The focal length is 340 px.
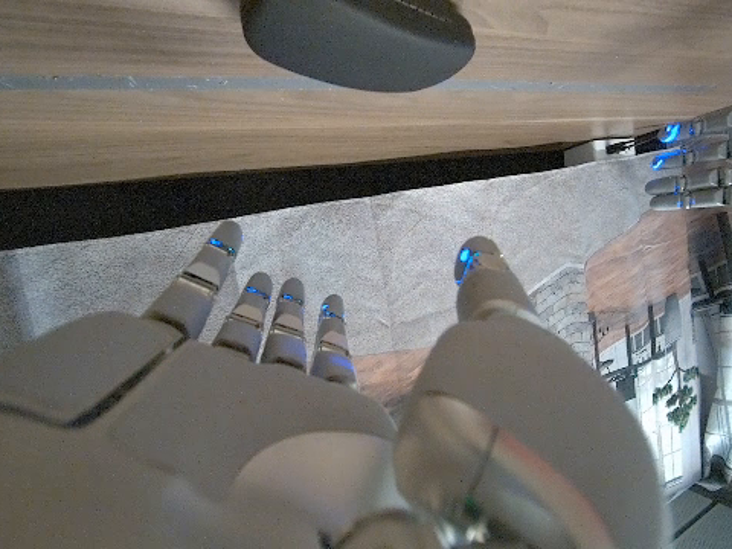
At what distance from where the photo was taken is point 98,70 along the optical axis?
0.218 m

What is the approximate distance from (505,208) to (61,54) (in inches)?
24.90

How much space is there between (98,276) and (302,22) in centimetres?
38.4

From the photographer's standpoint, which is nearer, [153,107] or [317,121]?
[153,107]

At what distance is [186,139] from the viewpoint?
0.352 m

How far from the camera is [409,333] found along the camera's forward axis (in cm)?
56.7

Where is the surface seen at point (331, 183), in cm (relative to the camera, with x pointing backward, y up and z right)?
(-54.3, 13.4, -5.7)

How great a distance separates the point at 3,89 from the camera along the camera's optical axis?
0.710 ft

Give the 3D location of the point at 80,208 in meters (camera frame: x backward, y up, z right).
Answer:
(-0.416, 0.078, -0.366)

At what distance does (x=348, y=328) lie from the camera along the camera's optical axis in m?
0.522

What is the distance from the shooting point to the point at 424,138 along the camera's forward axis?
20.10 inches

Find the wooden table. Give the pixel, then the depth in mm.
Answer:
(98, 77), 224 mm

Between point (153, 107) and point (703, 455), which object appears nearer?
point (153, 107)

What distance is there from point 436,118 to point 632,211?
0.629 m

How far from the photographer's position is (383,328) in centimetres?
54.8

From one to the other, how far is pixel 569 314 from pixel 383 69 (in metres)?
0.675

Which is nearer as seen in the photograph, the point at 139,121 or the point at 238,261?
the point at 139,121

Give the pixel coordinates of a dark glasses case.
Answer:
(357,37)

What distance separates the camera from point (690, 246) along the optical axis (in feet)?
2.926
